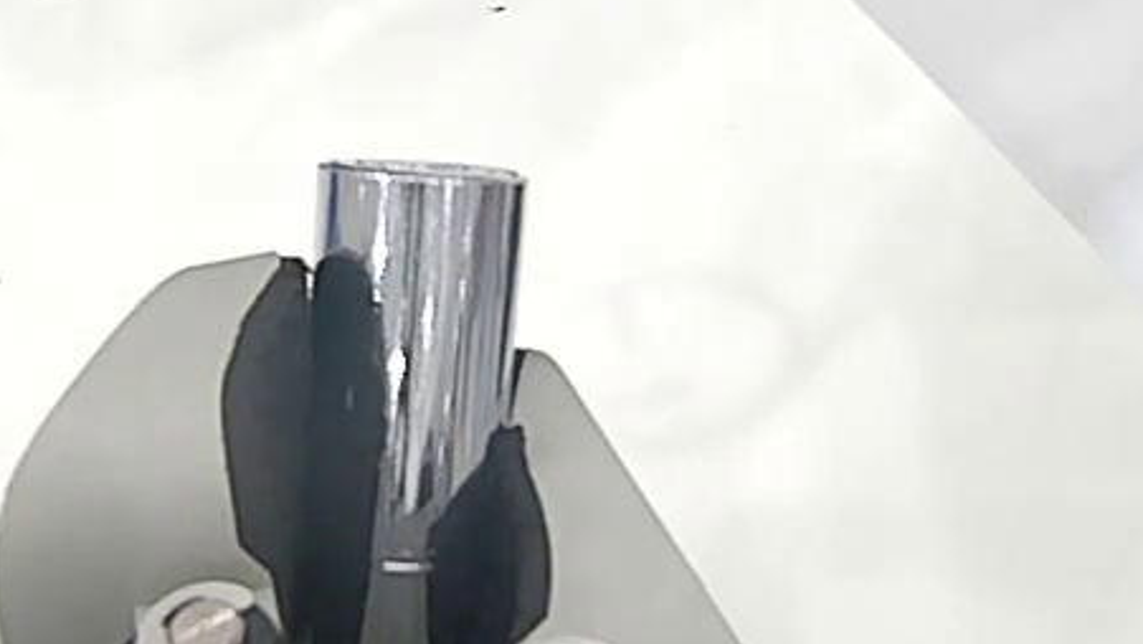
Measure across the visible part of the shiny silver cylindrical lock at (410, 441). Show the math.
Actual span ≈ 1.5 cm
Opposite edges: (316, 436), (488, 446)
Span in pixels = √((488 − 316)² + (446 − 436)²) = 172 px
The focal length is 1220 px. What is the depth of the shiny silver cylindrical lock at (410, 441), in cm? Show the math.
Depth = focal length × actual span / span in pixels = 1220 × 1.5 / 172 = 10.6 cm
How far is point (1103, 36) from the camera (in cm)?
116.5
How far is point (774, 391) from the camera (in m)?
0.373
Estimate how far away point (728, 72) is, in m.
0.444
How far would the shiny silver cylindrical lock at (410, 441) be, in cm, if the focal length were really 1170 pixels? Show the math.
Depth = focal length × actual span / span in pixels = 1170 × 1.5 / 172 = 10.2 cm
